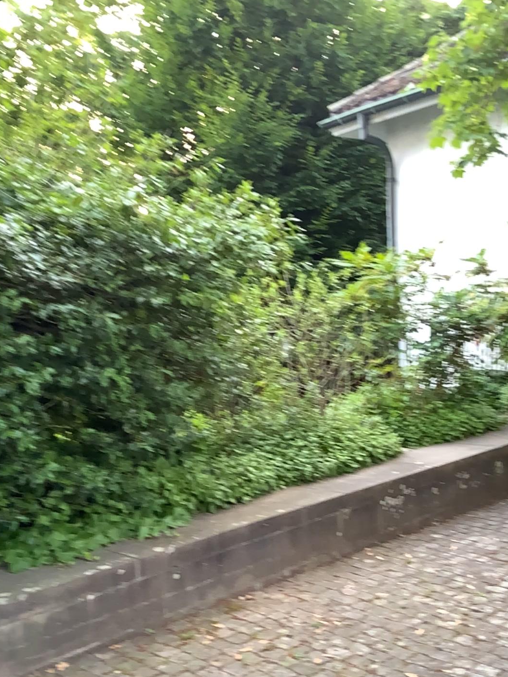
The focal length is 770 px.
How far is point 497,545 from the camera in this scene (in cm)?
478

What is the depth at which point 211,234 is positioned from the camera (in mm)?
3940

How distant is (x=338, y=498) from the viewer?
15.2ft

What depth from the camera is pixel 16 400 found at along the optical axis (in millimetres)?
3493

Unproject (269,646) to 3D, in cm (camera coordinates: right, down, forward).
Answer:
(7, 139, 341)

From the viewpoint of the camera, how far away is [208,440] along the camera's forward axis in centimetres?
439

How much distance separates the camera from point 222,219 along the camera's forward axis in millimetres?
3931

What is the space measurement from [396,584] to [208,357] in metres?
1.61

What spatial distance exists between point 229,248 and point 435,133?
5.05 ft

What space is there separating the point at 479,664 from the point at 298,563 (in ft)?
4.59

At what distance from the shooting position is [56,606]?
3267 mm

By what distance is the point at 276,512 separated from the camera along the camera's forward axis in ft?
14.2

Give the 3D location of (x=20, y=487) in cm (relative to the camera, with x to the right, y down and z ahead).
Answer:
(-110, 70, 356)

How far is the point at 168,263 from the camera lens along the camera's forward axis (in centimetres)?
387

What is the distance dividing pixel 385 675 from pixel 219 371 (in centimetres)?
184

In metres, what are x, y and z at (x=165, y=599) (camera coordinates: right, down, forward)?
(-0.44, 1.28, 3.71)
